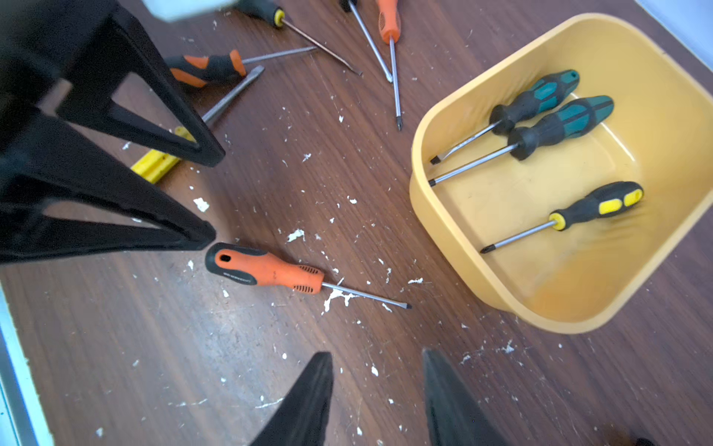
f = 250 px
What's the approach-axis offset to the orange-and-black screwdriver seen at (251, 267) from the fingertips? 87 millimeters
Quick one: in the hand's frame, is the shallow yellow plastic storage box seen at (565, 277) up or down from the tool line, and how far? 41 millimeters down
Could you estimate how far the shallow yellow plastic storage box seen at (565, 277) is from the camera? 206 millimeters
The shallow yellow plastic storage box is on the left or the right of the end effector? right
